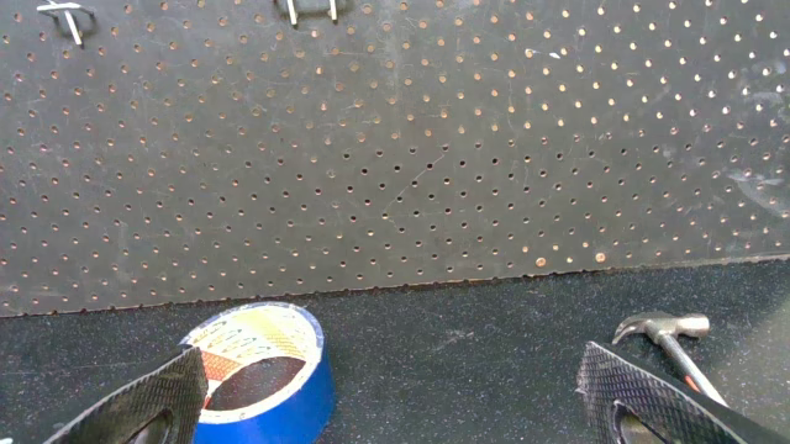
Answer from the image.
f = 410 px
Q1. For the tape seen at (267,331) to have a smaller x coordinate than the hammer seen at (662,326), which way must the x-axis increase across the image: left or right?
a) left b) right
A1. b) right

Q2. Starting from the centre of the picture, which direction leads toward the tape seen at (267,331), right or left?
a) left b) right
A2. a) left

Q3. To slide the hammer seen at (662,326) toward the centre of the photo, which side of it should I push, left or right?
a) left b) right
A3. b) right

